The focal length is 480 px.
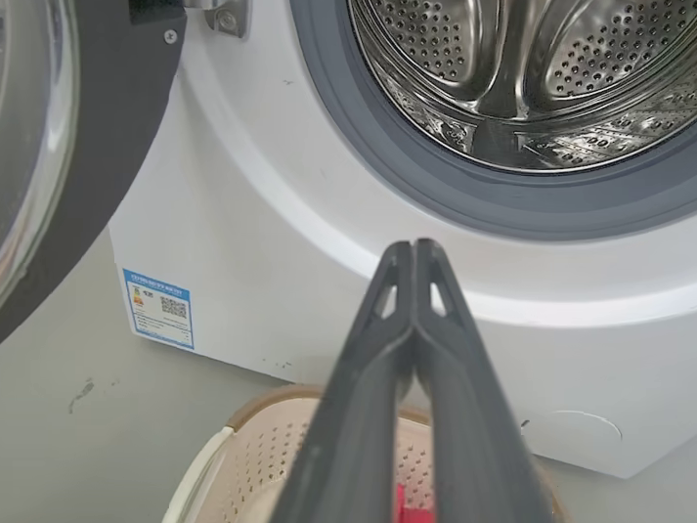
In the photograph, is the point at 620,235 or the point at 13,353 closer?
the point at 620,235

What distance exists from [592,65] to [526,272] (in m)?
0.405

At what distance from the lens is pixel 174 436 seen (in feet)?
1.827

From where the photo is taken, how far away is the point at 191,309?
20.92 inches

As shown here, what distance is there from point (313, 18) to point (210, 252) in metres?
0.235

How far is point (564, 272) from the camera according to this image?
0.384m

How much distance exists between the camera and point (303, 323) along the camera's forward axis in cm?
49.4

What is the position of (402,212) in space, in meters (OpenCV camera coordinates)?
(0.044, -0.040, 0.391)

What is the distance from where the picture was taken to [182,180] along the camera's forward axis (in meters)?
0.404

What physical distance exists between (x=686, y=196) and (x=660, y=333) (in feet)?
0.426

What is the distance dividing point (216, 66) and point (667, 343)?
16.58 inches

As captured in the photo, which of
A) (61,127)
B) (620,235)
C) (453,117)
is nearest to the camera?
(61,127)

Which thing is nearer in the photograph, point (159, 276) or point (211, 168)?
point (211, 168)

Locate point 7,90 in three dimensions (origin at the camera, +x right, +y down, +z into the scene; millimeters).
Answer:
(-126, -64, 192)

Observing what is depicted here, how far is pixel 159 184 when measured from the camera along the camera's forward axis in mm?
414

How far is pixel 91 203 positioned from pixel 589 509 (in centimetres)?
60.1

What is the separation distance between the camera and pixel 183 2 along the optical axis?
27.7cm

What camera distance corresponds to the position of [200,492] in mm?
383

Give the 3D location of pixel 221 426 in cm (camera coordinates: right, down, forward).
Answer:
(-13.7, 18.1, 56.8)

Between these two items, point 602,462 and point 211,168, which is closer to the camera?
point 211,168

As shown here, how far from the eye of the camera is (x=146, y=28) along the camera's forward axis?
0.859 ft

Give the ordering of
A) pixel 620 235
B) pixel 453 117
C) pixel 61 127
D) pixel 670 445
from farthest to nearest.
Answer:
pixel 453 117
pixel 670 445
pixel 620 235
pixel 61 127

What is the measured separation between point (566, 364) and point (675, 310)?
11.2 centimetres
